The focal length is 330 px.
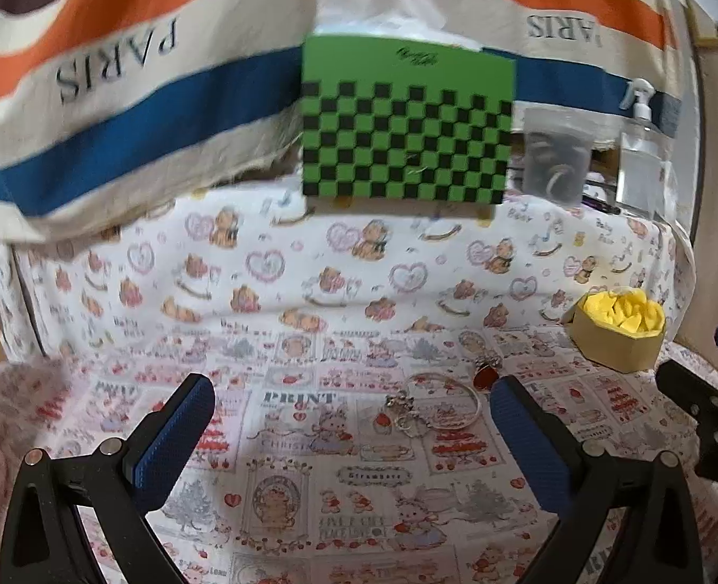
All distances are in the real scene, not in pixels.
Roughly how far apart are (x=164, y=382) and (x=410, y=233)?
25.4 centimetres

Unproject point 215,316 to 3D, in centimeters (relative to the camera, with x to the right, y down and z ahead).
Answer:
(-14.5, 2.5, 30.7)

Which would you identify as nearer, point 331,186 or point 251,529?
point 251,529

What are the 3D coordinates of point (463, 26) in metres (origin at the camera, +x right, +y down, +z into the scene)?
(0.123, -0.300, 0.266)

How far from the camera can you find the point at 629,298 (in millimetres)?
301

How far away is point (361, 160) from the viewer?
233 millimetres

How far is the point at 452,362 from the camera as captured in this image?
0.29 meters

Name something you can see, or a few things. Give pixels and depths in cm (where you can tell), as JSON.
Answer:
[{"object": "red heart pendant", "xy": [486, 377], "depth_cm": 26.0}, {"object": "silver bangle", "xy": [450, 399]}]

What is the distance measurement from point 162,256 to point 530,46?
502 mm

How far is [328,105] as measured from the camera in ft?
0.69

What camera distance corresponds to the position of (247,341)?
0.996ft

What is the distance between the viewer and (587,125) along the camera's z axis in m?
0.26

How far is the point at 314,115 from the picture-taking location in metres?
0.21

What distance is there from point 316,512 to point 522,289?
29.1 cm

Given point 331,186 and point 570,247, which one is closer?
point 331,186

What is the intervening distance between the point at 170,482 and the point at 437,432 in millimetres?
185

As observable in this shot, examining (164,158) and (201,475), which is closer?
(201,475)

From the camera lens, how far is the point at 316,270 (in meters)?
0.29
